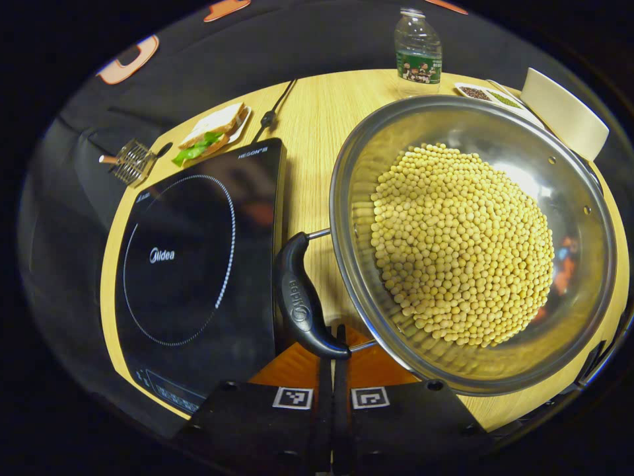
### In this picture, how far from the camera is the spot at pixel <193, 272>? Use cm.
15.7 centimetres.

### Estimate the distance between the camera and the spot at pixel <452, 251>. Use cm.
13.9 centimetres.

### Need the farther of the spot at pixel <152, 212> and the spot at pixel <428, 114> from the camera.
The spot at pixel <152, 212>.

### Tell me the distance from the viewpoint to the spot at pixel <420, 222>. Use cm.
15.4 centimetres.

